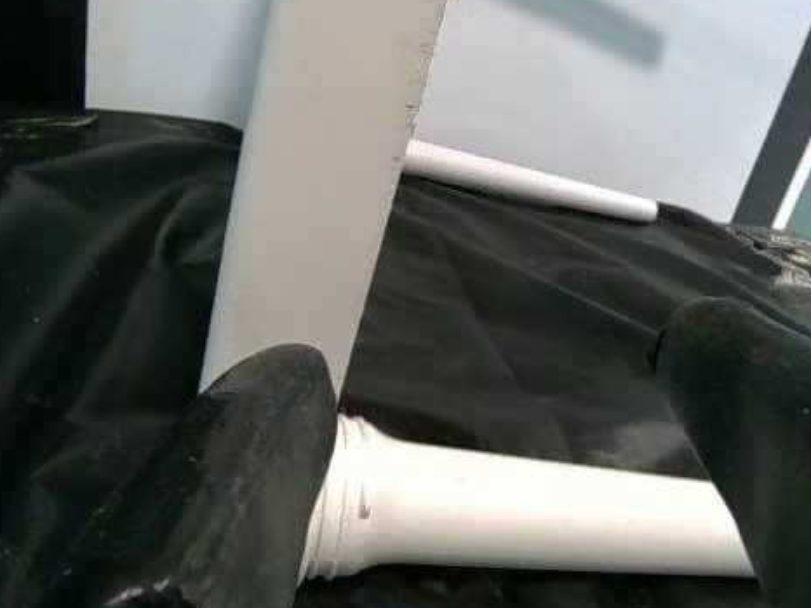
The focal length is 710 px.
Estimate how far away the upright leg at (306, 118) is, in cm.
16.4
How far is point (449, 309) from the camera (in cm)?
42.3
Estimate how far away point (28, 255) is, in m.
0.35
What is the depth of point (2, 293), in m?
0.31
